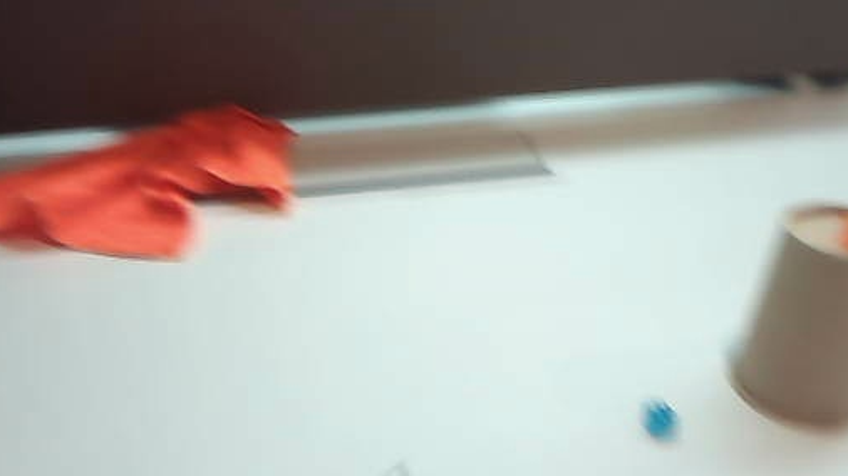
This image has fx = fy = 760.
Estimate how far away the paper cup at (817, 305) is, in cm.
36.9
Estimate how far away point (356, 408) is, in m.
0.384
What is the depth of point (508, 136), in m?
0.706
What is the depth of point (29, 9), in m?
0.606
